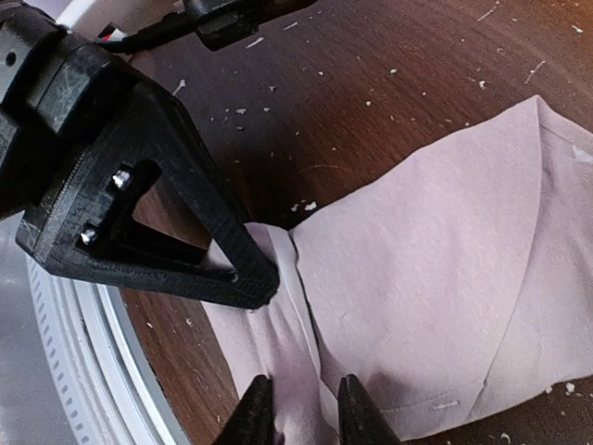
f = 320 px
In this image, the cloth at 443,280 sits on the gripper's right.
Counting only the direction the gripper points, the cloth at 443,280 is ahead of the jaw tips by 1.8cm.
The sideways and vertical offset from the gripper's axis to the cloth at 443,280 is 4.6cm right and 3.0cm up.
